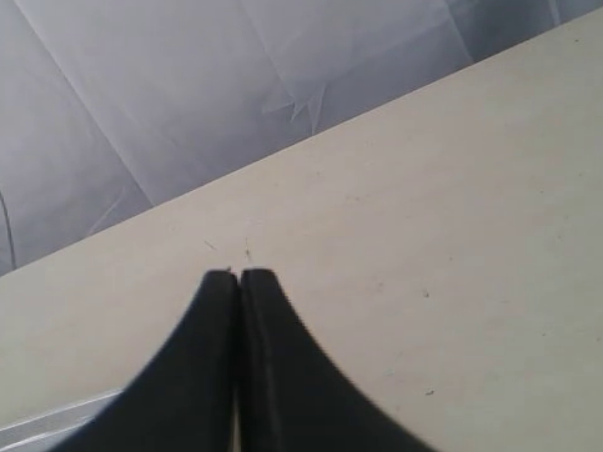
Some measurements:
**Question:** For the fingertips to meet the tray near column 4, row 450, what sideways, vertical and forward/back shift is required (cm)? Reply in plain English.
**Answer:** I'd say 17.5cm to the left, 30.1cm down and 25.8cm forward.

